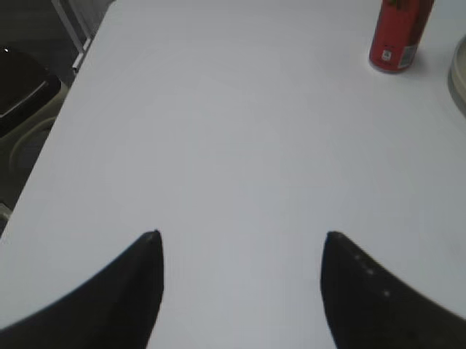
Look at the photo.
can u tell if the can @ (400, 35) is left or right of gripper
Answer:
right
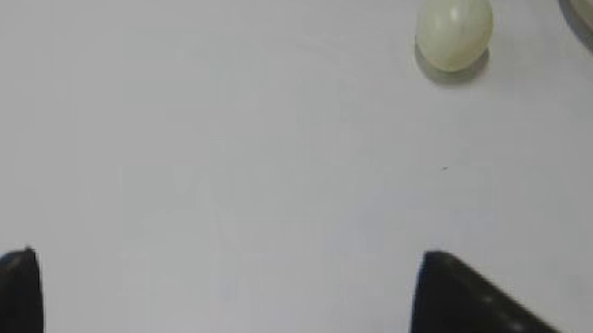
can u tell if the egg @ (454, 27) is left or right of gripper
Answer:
right
